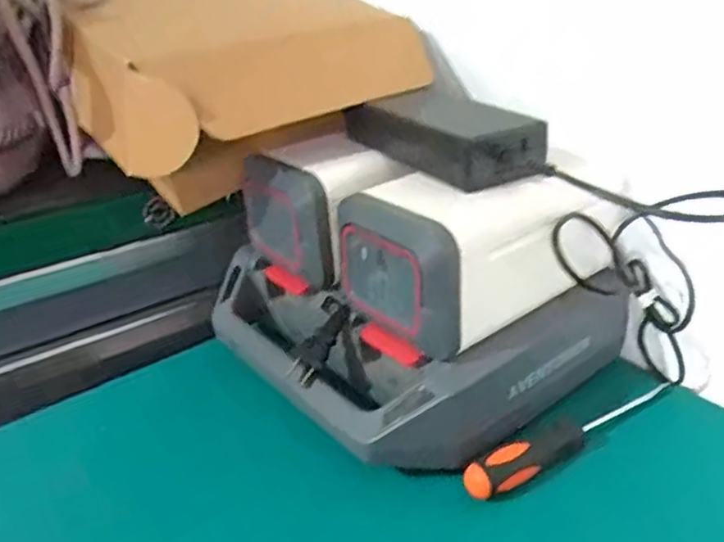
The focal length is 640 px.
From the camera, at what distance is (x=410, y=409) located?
1.312 feet

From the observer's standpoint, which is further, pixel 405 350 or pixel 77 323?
pixel 77 323

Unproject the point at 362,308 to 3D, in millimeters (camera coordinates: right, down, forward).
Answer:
(1, 26, 444)

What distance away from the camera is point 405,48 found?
0.577 metres

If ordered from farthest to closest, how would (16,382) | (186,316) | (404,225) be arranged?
1. (186,316)
2. (16,382)
3. (404,225)

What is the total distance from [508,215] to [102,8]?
418mm

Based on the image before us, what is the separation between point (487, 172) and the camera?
1.382ft

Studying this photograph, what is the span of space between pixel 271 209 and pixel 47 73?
21.4 cm

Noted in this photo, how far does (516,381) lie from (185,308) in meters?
0.368

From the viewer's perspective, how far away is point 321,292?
50.6cm

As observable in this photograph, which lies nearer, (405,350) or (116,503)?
(405,350)

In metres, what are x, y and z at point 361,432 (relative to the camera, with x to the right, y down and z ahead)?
(0.000, 0.104, 0.416)

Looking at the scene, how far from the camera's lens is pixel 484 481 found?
15.61 inches

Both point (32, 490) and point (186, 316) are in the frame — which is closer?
point (32, 490)

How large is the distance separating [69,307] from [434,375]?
362 mm

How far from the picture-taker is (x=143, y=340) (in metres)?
0.645

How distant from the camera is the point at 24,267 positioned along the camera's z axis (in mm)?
546

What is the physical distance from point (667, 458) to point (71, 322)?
50.7 centimetres

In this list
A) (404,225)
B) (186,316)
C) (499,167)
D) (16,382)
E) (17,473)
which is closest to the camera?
(404,225)

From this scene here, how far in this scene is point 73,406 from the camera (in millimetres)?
537

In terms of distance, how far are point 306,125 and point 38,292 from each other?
27.5cm

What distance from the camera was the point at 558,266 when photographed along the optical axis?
1.410ft

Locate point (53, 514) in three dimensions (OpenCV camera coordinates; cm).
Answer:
(-25.4, 20.2, 55.1)
